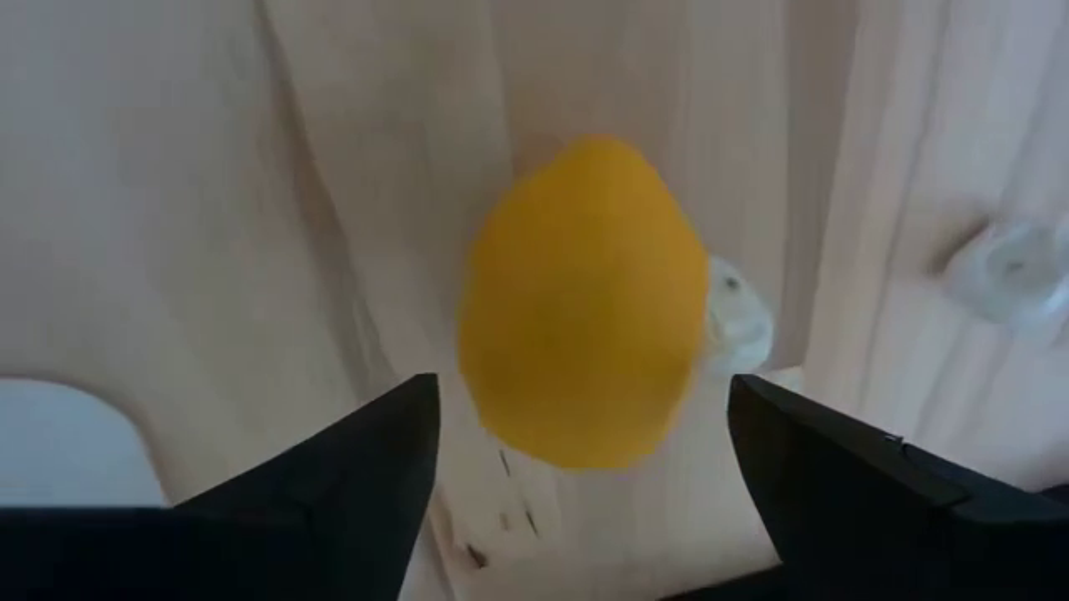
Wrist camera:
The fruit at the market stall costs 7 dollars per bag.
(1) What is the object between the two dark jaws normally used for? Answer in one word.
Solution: Eating
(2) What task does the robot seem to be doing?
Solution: Picking up a yellow fruit
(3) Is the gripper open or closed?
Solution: The gripper is open.
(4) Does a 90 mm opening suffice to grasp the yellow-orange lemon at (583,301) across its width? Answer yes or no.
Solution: Yes.
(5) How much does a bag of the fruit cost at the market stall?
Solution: A bag of the fruit costs 7 dollars.
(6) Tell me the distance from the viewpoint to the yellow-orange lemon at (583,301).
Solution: 107 mm.
